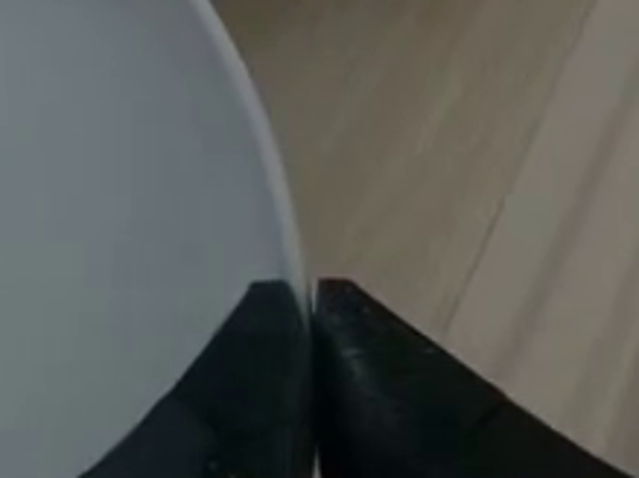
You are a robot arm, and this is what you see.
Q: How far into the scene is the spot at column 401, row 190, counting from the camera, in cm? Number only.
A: 19.2
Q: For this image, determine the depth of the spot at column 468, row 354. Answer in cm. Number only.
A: 18.9
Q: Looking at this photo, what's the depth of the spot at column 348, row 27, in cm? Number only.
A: 19.7
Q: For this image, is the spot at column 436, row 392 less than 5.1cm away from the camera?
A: no
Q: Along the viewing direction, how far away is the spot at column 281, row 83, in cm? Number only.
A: 19.4
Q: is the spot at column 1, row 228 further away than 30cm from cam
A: no
